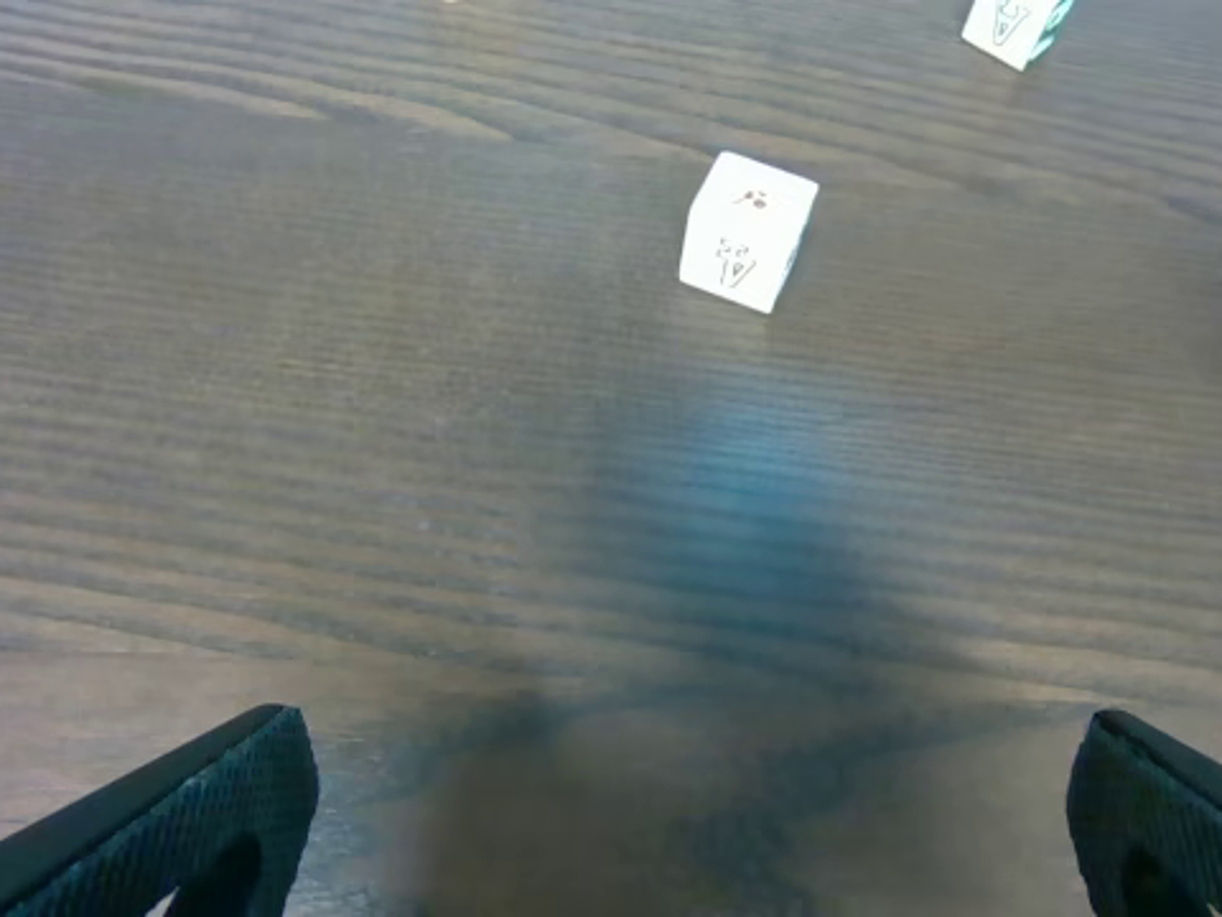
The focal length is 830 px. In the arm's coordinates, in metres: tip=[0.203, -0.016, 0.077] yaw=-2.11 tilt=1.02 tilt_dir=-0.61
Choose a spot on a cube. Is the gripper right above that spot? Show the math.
Cube: pixel (757, 199)
Going straight down, the gripper lands at: (624, 852)
Offset right in the picture ≈ 0.026 m
Offset up in the picture ≈ 0.163 m
Picture right, in the arm's axes = (cos(yaw), sin(yaw)) = (cos(-2.11), sin(-2.11)) = (-0.513, -0.858)
Picture up, in the arm's axes = (-sin(yaw), cos(yaw)) = (0.858, -0.513)
Move = offset right × picture right + offset up × picture up = 0.026 × (-0.513, -0.858) + 0.163 × (0.858, -0.513) = (0.127, -0.106) m
Goal = tip + move = (0.203, -0.016) + (0.127, -0.106) = (0.330, -0.122) m
Length of the move = √(0.127² + (-0.106)²) = 0.165 m
Lined up (within 0.02 m)? 0.165 ≥ 0.02, so no
